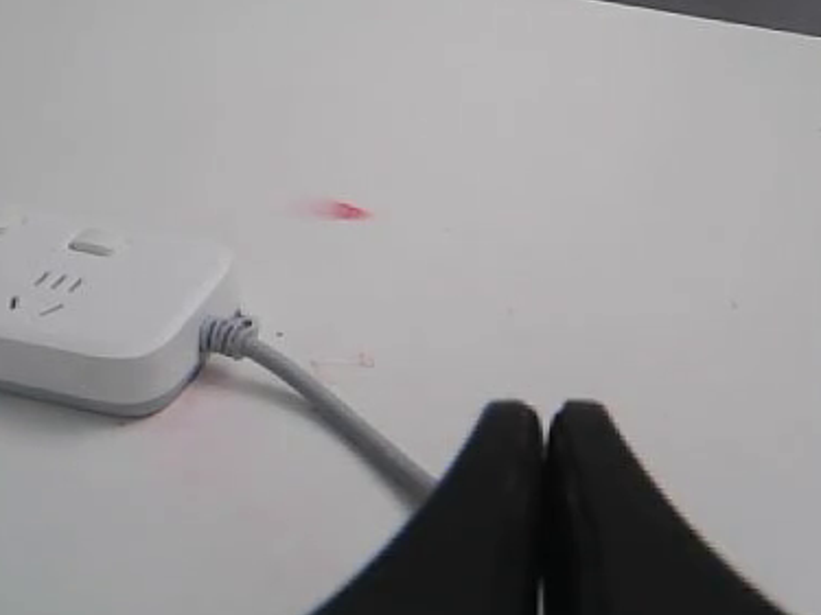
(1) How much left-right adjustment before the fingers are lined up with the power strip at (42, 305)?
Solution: Roughly 16.3 cm left for the power strip at (42, 305).
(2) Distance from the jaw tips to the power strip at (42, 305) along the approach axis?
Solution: Approx. 23.4 cm.
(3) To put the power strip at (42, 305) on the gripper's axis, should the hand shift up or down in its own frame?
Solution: To aim directly at the power strip at (42, 305), the end effector must shift, in its own frame, down.
